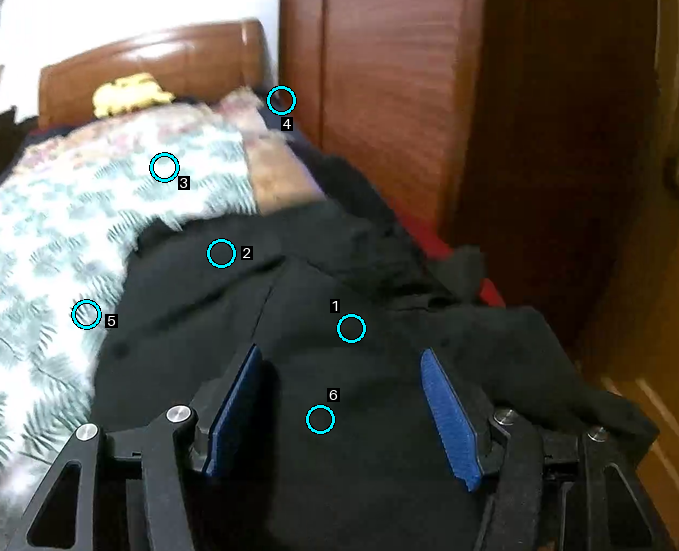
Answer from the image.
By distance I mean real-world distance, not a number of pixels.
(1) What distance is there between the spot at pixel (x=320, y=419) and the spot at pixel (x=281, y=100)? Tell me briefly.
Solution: I'd say 177.8cm.
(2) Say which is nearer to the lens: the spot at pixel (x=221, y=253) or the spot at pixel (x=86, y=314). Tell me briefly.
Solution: The spot at pixel (x=221, y=253).
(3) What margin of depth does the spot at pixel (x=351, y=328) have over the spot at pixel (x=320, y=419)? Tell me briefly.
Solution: by 3.1cm
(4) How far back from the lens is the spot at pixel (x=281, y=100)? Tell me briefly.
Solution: 156.4cm from the camera.
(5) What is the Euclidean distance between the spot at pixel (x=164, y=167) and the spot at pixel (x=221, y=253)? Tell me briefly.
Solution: I'd say 71.2cm.
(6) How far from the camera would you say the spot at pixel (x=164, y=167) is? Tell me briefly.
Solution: Depth: 74.3cm.
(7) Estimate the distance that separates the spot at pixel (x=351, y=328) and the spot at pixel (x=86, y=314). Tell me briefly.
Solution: About 41.0cm apart.
